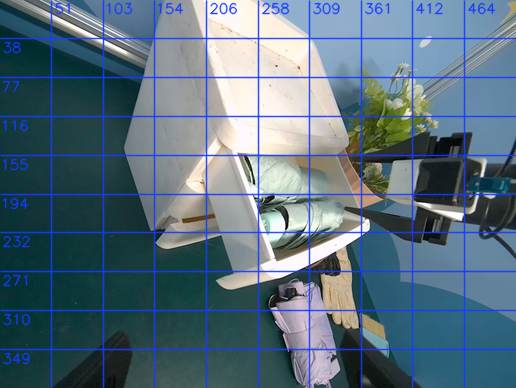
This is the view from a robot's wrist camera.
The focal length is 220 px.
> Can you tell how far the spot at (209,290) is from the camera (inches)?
14.4 inches.
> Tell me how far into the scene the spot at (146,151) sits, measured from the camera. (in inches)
12.1 inches.
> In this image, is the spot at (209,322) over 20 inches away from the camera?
Nope.
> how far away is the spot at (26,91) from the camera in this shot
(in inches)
12.2 inches.
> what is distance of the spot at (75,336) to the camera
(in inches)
9.2 inches.
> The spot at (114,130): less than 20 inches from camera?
Yep.
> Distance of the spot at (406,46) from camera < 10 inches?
Nope.
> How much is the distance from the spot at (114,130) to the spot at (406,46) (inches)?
27.9 inches.
